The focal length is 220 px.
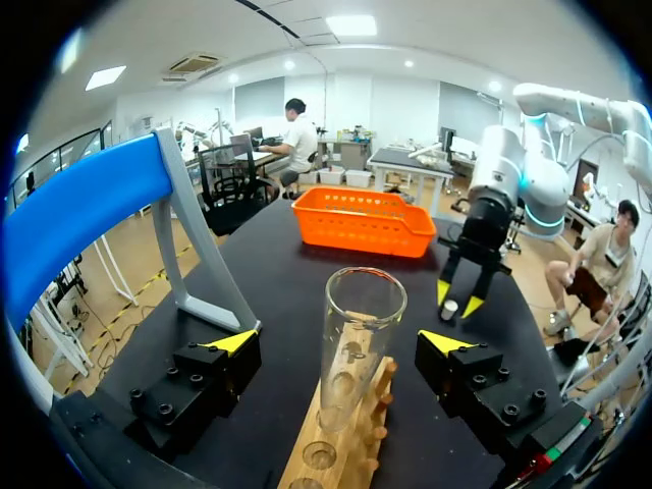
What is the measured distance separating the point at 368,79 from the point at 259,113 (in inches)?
117.00

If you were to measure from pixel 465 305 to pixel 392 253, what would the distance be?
0.597ft

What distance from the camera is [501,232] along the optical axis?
222mm

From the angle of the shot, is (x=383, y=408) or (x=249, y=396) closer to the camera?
(x=383, y=408)

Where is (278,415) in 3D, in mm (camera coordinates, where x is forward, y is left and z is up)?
(180, 62, -173)

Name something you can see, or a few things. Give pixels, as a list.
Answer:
- tube [359,337]
- rack [336,452]

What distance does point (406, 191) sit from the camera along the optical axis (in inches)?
130.61

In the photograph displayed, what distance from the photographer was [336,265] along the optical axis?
41.1cm

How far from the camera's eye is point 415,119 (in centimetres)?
398.2

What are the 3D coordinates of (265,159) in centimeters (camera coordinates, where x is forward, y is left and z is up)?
(188.5, 68.8, 92.7)

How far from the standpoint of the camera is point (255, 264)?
40.3cm

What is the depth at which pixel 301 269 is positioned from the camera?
396 mm

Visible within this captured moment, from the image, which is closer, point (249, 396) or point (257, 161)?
point (249, 396)

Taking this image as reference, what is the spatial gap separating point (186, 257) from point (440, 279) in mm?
2141

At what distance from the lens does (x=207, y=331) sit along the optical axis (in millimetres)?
262

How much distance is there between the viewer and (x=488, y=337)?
257 millimetres

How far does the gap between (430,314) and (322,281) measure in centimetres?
18.8

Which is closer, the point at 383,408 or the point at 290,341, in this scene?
the point at 383,408
